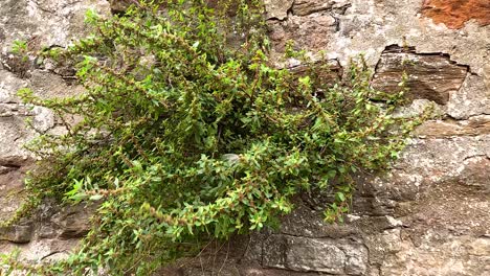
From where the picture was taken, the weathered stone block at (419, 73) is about one hundred twenty-eight centimetres away.
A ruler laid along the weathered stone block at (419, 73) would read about twenty centimetres.
